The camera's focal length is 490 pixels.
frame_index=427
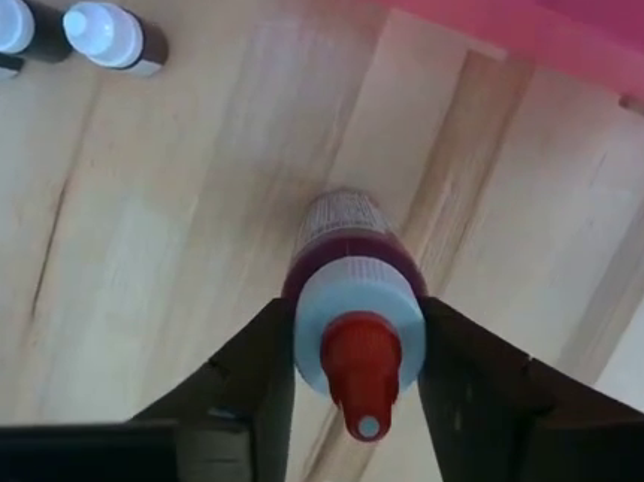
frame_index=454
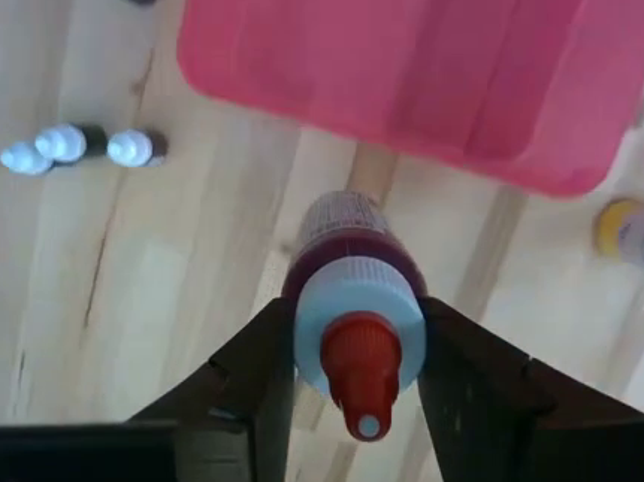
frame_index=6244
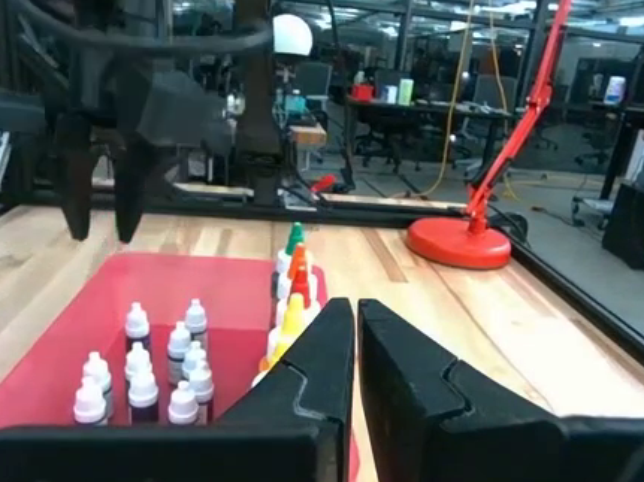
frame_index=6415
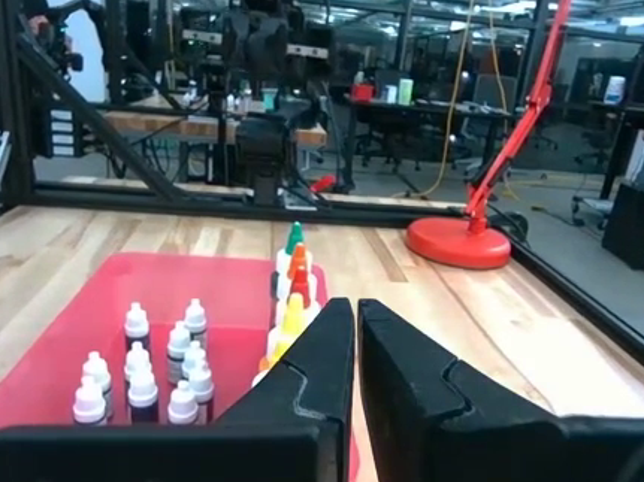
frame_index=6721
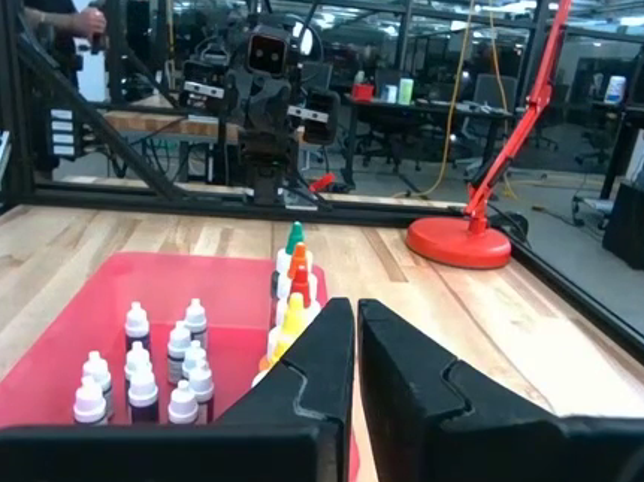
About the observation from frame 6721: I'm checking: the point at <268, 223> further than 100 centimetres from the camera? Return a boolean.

false

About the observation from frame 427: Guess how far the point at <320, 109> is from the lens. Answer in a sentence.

The depth at the point at <320, 109> is 17.5 centimetres.

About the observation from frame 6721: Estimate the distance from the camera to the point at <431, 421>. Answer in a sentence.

The distance from the camera to the point at <431, 421> is 6.0 centimetres.

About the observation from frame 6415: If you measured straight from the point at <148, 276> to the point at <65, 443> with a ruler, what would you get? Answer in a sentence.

Measured point to point, the point at <148, 276> and the point at <65, 443> are 42.1 centimetres apart.

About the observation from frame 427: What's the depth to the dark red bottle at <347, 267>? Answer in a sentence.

The dark red bottle at <347, 267> appears at a camera distance of 9.7 centimetres.

